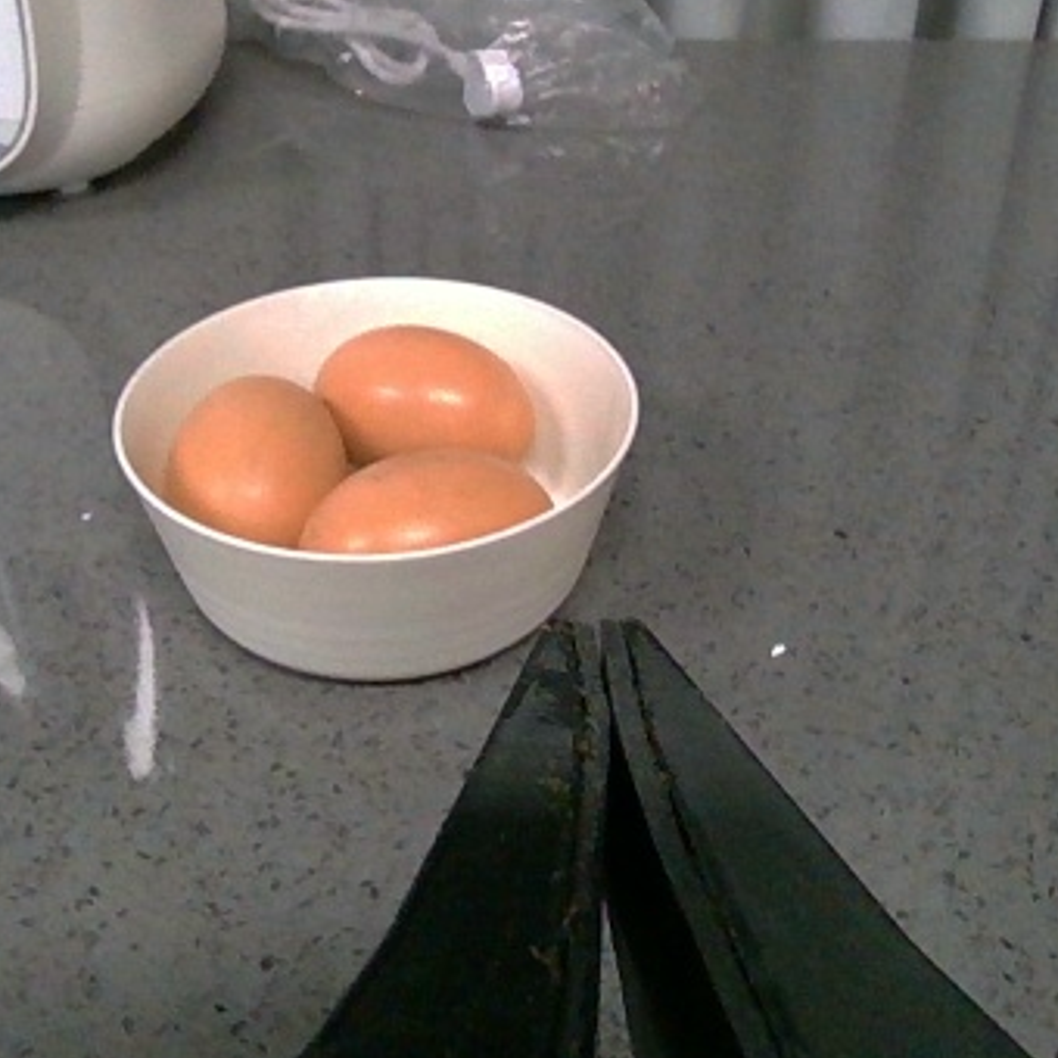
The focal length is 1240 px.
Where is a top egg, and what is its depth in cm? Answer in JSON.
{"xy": [402, 390], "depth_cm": 30.0}
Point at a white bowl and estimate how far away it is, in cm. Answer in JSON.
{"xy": [387, 617], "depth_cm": 24.8}
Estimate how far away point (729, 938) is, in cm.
6.5
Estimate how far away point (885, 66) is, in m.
0.651
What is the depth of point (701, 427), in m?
0.356
